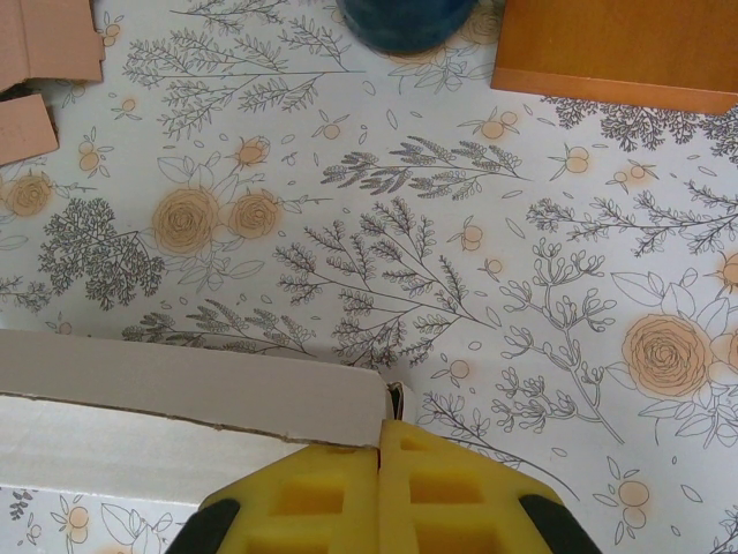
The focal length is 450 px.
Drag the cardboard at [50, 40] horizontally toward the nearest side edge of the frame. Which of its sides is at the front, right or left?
left

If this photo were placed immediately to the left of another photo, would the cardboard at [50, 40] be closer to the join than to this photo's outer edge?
no

